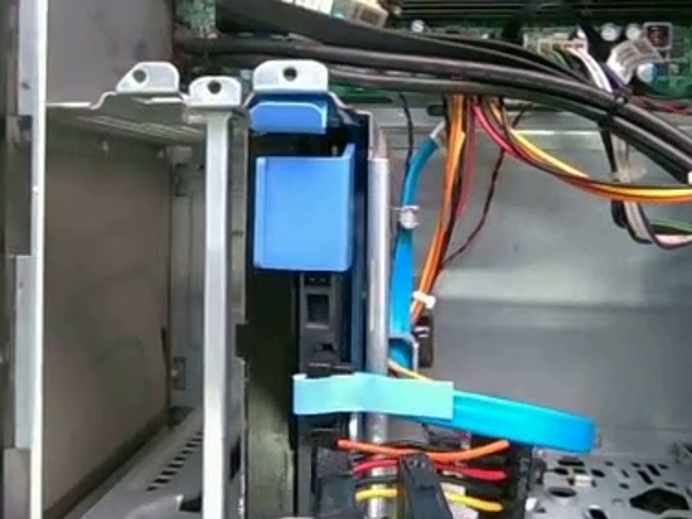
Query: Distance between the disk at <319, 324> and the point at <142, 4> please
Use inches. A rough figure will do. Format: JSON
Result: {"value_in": 7}
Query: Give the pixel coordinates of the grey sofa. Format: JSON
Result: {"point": null}
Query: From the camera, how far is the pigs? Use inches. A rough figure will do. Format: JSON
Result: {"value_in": null}
